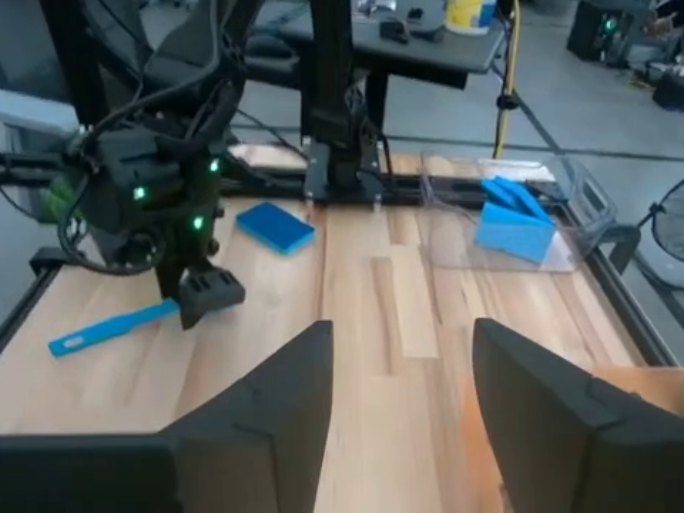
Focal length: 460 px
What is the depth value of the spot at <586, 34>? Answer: 435.4 cm
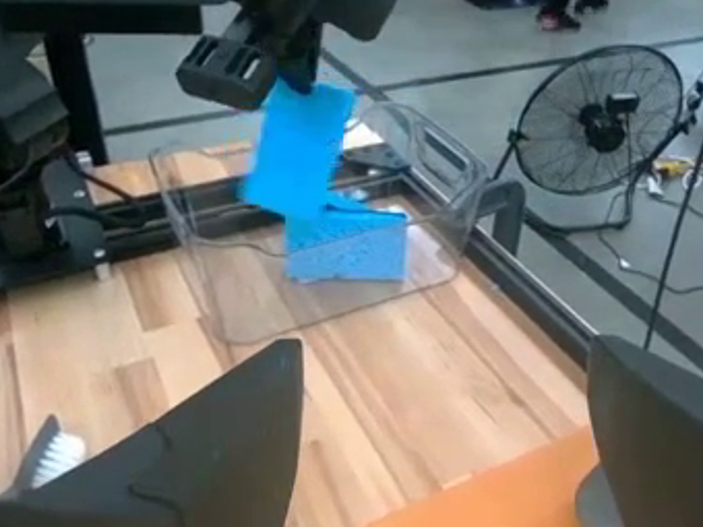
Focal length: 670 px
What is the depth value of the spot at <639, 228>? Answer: 217.6 cm
